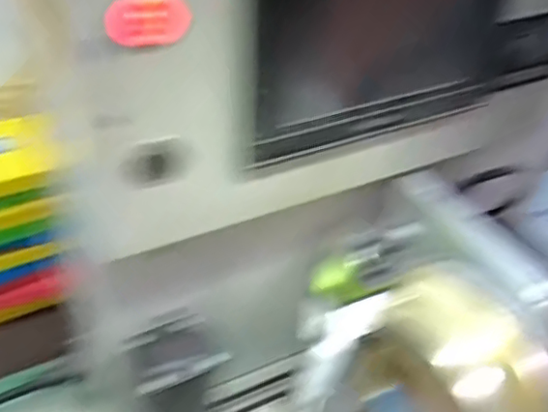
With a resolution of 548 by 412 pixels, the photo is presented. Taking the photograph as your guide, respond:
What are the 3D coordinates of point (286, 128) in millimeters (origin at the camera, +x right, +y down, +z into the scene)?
(5, -34, 279)

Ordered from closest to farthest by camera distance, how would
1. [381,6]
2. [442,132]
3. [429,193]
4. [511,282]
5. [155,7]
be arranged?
[155,7] → [511,282] → [429,193] → [442,132] → [381,6]

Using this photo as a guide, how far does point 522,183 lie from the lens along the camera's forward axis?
0.438 m

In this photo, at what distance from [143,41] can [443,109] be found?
0.161m

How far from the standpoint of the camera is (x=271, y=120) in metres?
0.274

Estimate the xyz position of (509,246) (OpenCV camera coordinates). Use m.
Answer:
(0.101, 0.017, 0.274)

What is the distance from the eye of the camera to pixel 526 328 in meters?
0.245

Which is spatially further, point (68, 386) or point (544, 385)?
point (68, 386)

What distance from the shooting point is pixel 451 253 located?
0.878 feet

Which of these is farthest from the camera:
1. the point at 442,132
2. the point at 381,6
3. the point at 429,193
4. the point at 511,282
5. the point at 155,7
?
the point at 381,6

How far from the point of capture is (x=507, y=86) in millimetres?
344

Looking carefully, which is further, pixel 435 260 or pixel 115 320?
pixel 115 320

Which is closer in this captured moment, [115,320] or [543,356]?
[543,356]

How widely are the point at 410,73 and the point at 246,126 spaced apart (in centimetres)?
15.0

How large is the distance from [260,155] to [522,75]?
15.6 cm

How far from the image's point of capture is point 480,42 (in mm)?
318

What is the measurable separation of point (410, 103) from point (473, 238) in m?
0.072

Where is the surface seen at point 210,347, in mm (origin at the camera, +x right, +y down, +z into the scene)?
(-36, 81, 360)

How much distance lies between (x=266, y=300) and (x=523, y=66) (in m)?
0.194

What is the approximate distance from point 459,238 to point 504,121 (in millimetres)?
118

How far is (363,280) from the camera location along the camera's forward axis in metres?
0.293

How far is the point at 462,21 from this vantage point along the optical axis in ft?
1.039

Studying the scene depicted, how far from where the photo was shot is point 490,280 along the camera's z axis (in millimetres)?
262
